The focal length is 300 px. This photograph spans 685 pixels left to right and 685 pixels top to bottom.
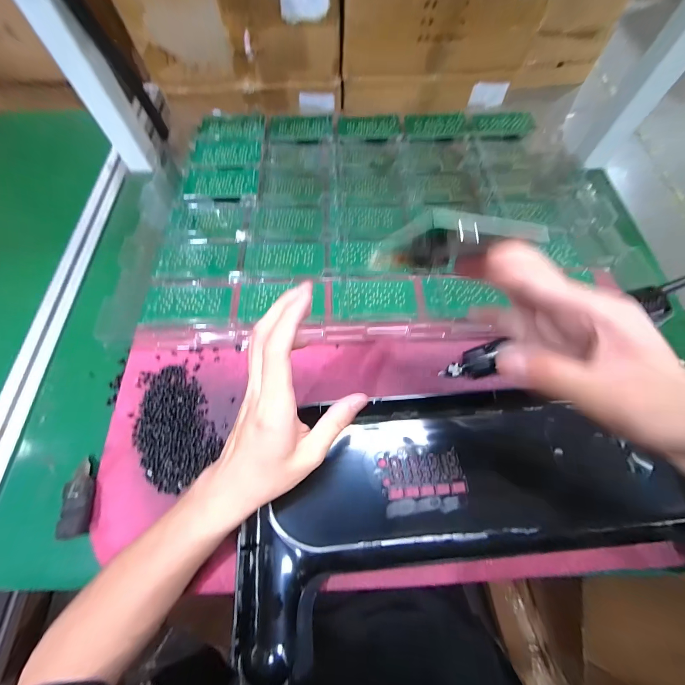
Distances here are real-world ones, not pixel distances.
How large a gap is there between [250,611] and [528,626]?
807 mm

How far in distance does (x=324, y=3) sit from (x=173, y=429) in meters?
0.951

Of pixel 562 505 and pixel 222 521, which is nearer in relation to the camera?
pixel 222 521

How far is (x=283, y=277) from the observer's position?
15.60 inches

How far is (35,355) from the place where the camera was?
0.369m

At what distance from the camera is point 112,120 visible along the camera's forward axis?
428 mm

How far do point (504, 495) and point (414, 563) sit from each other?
214 mm

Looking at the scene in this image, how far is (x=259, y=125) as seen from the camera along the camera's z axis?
51.1 centimetres

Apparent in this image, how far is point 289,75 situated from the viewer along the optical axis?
0.837m

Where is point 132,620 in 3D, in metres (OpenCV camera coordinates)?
(-0.154, 0.203, 0.220)

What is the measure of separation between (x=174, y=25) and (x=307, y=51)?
1.032ft

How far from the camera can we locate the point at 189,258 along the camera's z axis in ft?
1.328

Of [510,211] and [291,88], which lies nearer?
[510,211]

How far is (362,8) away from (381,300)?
0.823 m

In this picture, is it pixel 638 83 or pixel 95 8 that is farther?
pixel 95 8

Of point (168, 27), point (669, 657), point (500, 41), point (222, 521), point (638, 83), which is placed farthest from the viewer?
point (500, 41)

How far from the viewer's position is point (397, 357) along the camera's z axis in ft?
1.185

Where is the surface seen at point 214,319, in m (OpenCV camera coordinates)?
(-0.157, -0.028, 0.371)

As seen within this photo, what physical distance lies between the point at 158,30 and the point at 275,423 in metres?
1.019

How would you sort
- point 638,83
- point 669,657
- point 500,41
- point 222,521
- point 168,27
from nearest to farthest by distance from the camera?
point 222,521 → point 669,657 → point 638,83 → point 168,27 → point 500,41

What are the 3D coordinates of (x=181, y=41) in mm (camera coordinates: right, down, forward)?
(-392, -731, 734)

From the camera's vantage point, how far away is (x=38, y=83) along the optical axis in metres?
0.799

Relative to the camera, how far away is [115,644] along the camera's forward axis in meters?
0.218
